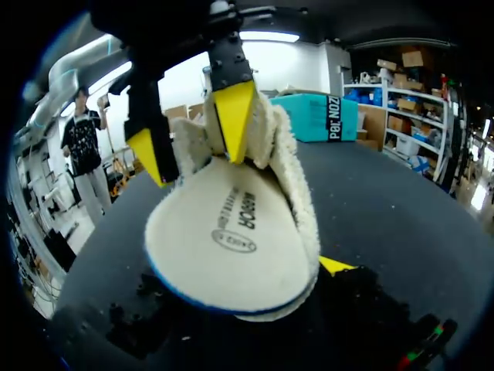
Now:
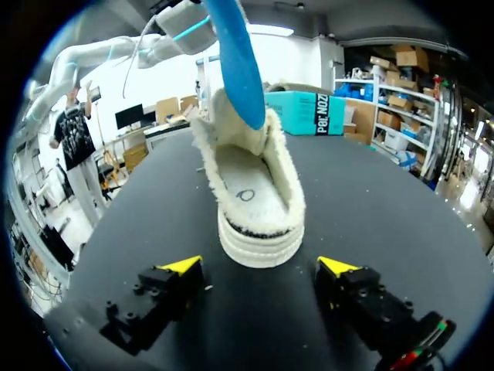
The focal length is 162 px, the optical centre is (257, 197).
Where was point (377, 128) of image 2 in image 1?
[387, 134]
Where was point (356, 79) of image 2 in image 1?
[365, 83]
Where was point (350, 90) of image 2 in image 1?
[359, 95]
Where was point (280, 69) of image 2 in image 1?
[288, 77]
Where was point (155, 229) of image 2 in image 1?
[138, 253]
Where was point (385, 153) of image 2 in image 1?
[397, 159]
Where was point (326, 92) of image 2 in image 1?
[336, 96]
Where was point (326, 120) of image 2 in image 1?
[338, 124]
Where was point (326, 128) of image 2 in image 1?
[338, 134]
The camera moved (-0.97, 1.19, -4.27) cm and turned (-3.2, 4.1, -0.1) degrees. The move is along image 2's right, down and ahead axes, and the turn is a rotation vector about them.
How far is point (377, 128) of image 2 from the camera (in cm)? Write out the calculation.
Match in image 1: (387, 134)
Lens distortion: too large to triangulate
Estimated depth ≈ 202.6 cm
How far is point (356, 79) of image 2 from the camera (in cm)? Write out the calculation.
Match in image 1: (365, 83)
Lens distortion: too large to triangulate
Estimated depth ≈ 213.6 cm
